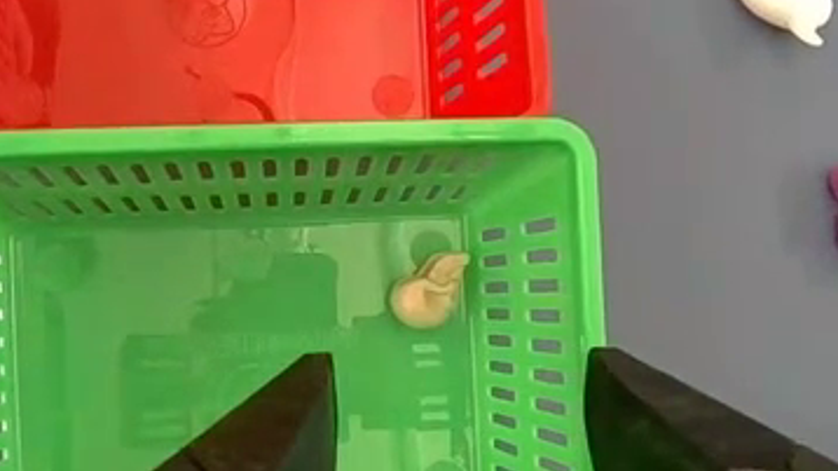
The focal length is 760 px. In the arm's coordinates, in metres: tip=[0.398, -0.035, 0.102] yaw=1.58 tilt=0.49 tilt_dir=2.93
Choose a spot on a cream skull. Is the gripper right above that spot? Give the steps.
Cream skull: pixel (427, 289)
Going straight down, the gripper lands at: (379, 381)
Error right in the image: about 0.011 m
Error up in the image: about 0.024 m
Image right, in the arm's axes = (cos(yaw), sin(yaw)) = (cos(1.58), sin(1.58)) = (-0.009, 1.000)
Image up, in the arm's axes = (-sin(yaw), cos(yaw)) = (-1.000, -0.009)
Move = error right * image right + error up * image up = 0.011 * (-0.009, 1.000) + 0.024 * (-1.000, -0.009) = (-0.024, 0.011) m
Goal = tip + move = (0.398, -0.035) + (-0.024, 0.011) = (0.374, -0.024) m
Length of the move = sqrt((-0.024)^2 + 0.011^2) = 0.026 m
Lined up (within 0.02 m)? 0.026 >= 0.02, so no
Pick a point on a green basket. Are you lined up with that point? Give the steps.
Green basket: pixel (214, 387)
Going straight down, the gripper lands at: (379, 381)
Error right in the image: about -0.045 m
Error up in the image: about -0.002 m
Image right, in the arm's axes = (cos(yaw), sin(yaw)) = (cos(1.58), sin(1.58)) = (-0.009, 1.000)
Image up, in the arm's axes = (-sin(yaw), cos(yaw)) = (-1.000, -0.009)
Move = error right * image right + error up * image up = -0.045 * (-0.009, 1.000) + (-0.002) * (-1.000, -0.009) = (0.002, -0.045) m
Goal = tip + move = (0.398, -0.035) + (0.002, -0.045) = (0.400, -0.080) m
Length of the move = sqrt(0.002^2 + (-0.045)^2) = 0.045 m
Lined up (within 0.02 m)? 0.045 >= 0.02, so no
